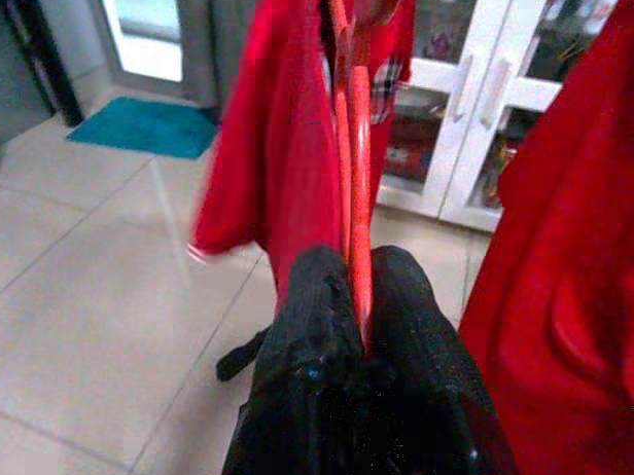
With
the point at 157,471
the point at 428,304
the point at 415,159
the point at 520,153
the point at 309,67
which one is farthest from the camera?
the point at 415,159

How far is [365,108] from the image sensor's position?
9.5 cm

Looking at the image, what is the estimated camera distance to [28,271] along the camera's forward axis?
106.6 cm

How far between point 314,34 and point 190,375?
2.907 ft

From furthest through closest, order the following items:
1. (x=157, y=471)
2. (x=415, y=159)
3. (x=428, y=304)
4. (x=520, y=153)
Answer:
(x=415, y=159)
(x=157, y=471)
(x=520, y=153)
(x=428, y=304)

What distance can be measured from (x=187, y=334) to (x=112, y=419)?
0.222 meters

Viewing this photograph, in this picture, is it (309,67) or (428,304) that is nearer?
(428,304)

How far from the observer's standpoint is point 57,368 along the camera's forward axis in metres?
0.891

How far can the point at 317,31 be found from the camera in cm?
13.4

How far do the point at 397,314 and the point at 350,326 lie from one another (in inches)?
0.39

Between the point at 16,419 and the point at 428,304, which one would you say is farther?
the point at 16,419

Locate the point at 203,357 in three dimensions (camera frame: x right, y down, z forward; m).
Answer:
(-0.253, 0.268, 0.922)

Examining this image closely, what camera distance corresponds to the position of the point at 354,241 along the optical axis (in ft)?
0.274

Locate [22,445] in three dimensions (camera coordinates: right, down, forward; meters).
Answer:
(-0.559, 0.395, 0.786)

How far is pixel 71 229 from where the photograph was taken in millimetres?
1181

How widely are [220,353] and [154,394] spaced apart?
155mm

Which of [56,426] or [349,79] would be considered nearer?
[349,79]

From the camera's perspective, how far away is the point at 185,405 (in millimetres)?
855

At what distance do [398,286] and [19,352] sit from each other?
109.8cm

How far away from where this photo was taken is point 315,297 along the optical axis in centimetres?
6.9

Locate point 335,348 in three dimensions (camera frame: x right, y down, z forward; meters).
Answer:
(0.003, 0.016, 0.061)

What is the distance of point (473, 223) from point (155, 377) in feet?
3.009

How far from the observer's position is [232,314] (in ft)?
3.277
